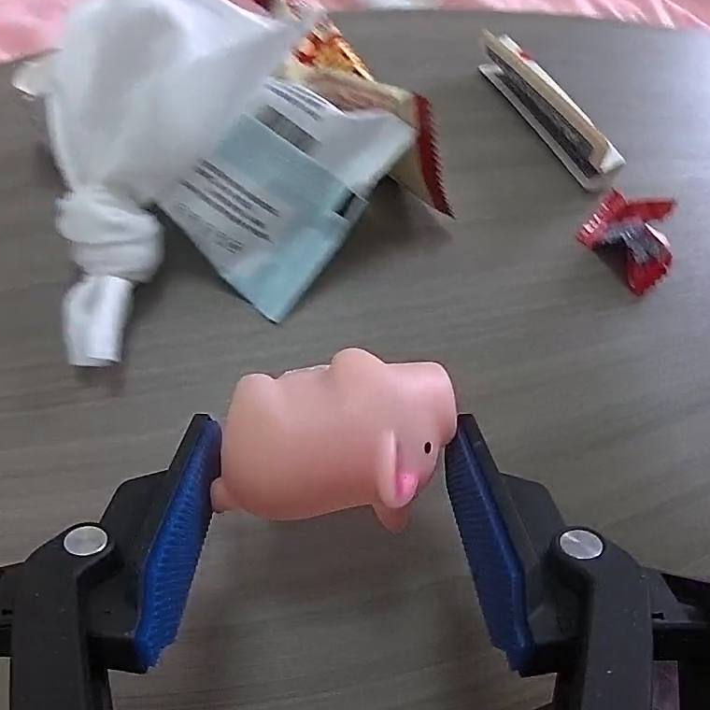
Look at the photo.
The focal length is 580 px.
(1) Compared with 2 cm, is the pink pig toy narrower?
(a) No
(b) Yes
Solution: (a) No
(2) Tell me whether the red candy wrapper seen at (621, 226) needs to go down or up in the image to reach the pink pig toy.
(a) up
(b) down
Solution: (b) down
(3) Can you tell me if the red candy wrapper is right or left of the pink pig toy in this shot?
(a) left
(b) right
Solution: (b) right
